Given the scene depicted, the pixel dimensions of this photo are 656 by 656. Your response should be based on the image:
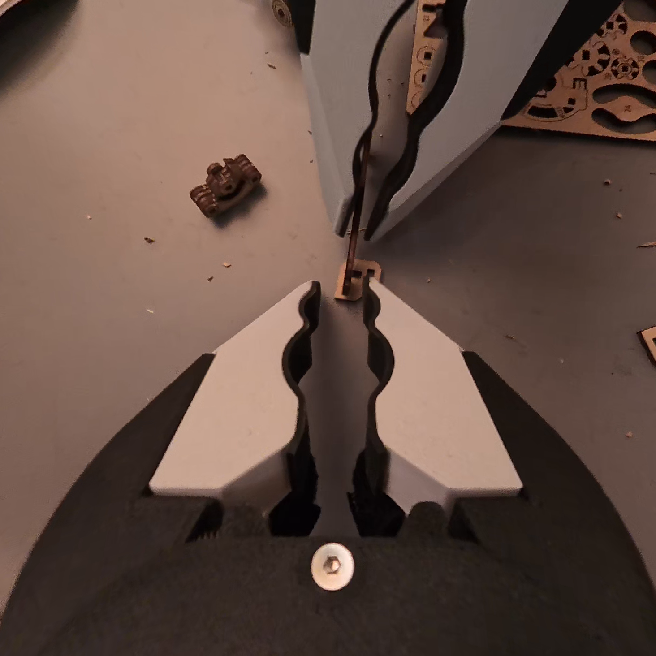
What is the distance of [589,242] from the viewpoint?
155mm

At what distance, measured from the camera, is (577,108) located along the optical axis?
0.159m

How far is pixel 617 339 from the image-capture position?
149 millimetres

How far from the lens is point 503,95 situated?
0.338 feet

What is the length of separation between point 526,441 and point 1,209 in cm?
23.6

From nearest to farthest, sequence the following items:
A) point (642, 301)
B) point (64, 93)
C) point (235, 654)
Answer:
point (235, 654), point (642, 301), point (64, 93)

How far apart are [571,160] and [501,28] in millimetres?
96

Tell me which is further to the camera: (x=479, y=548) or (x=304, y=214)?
(x=304, y=214)

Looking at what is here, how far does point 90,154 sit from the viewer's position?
0.586 ft

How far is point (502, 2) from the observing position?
0.290ft

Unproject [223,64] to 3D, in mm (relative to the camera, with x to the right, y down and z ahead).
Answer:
(-52, -134, 180)

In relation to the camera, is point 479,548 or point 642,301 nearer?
point 479,548

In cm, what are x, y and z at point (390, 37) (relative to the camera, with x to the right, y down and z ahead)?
(3.2, -14.7, 17.5)

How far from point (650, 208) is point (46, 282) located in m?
0.277

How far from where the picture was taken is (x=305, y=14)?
0.311 ft

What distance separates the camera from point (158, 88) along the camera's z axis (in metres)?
0.181

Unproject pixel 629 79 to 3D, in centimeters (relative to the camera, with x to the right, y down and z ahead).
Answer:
(14.2, -11.7, 15.9)

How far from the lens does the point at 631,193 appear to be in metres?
0.156

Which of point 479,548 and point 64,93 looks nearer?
point 479,548

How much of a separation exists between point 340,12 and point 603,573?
0.132 meters

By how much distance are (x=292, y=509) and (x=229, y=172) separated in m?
0.144

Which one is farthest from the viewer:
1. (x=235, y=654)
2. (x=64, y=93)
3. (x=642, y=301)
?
(x=64, y=93)
